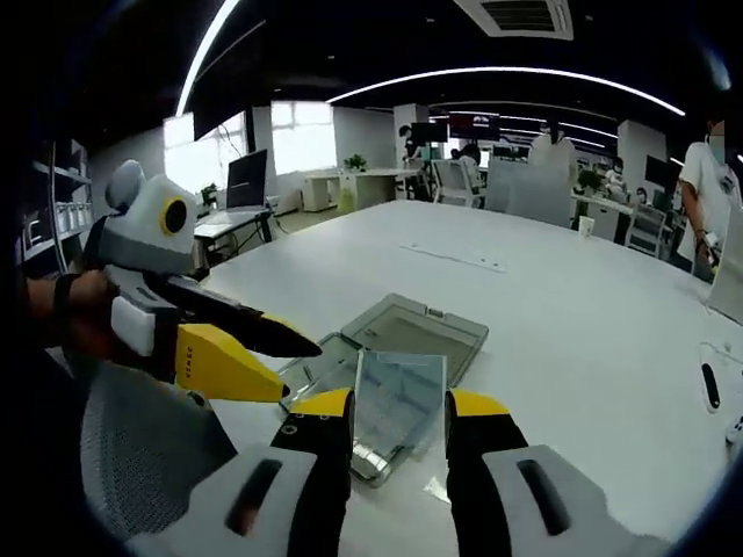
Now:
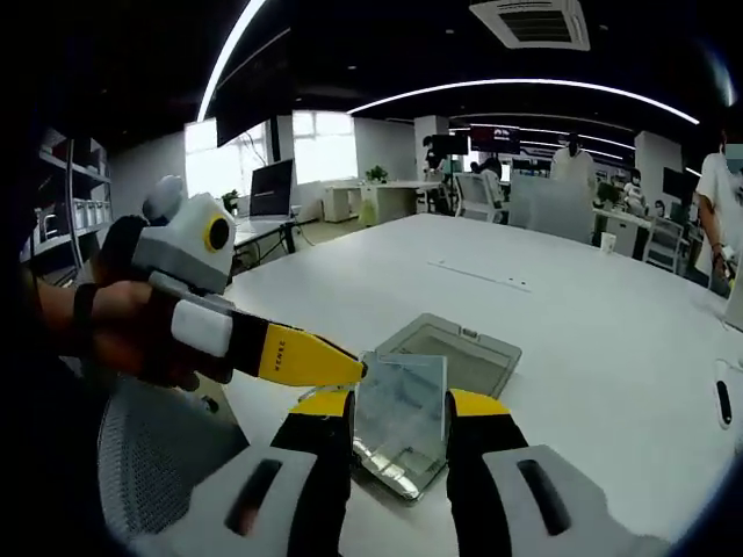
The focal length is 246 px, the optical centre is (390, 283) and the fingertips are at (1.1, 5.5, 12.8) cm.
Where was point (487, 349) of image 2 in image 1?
[453, 329]
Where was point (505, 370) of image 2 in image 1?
[472, 349]
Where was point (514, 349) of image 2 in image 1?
[481, 328]
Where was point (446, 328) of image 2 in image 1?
[412, 309]
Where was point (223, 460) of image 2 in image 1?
[204, 451]
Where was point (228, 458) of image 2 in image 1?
[217, 453]
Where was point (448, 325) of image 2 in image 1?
[414, 305]
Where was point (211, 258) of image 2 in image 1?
[169, 241]
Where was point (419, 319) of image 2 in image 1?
[385, 300]
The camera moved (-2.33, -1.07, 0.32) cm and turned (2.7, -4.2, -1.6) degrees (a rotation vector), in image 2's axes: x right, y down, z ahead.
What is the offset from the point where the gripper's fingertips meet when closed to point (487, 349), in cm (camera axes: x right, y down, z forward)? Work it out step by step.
Same point in image 1: (453, 329)
Lens distortion: too large to triangulate
Depth: about 30.9 cm
Right of the camera: about 13.1 cm
Down from the camera: about 9.1 cm
From the fingertips = (right, down, depth) - fingertips = (13.1, 9.1, 30.9) - (1.1, 5.5, 12.8) = (12.0, 3.6, 18.1) cm
Would closing now pinch that exact spot? no
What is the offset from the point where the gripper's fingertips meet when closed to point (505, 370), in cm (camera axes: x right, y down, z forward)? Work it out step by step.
Same point in image 1: (472, 349)
Lens distortion: too large to triangulate
Depth: about 26.4 cm
Right of the camera: about 14.0 cm
Down from the camera: about 10.7 cm
From the fingertips = (right, down, depth) - fingertips = (14.0, 10.7, 26.4) - (1.1, 5.5, 12.8) = (12.9, 5.2, 13.6) cm
Would closing now pinch that exact spot? no
